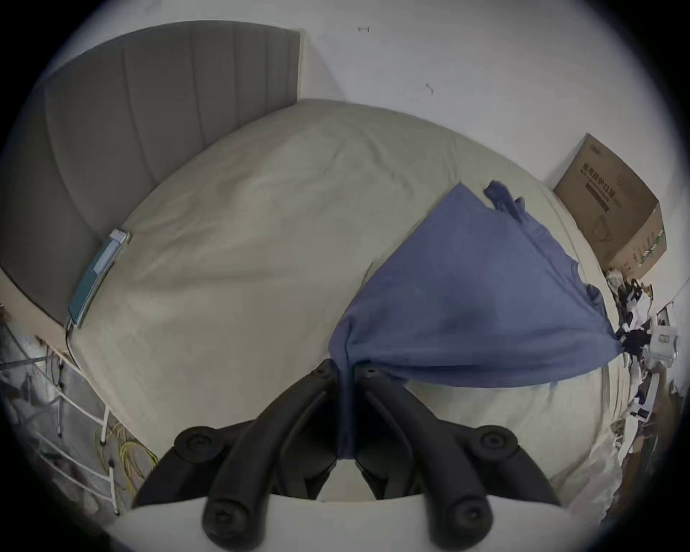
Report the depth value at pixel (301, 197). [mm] 257 mm
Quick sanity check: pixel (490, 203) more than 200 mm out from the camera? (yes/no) yes
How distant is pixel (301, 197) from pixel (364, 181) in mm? 104 mm
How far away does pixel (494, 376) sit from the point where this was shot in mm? 149 mm
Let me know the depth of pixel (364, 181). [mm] 295 mm
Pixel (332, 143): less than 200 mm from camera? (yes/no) no
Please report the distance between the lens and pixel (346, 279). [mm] 194 mm
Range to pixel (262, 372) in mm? 138 mm
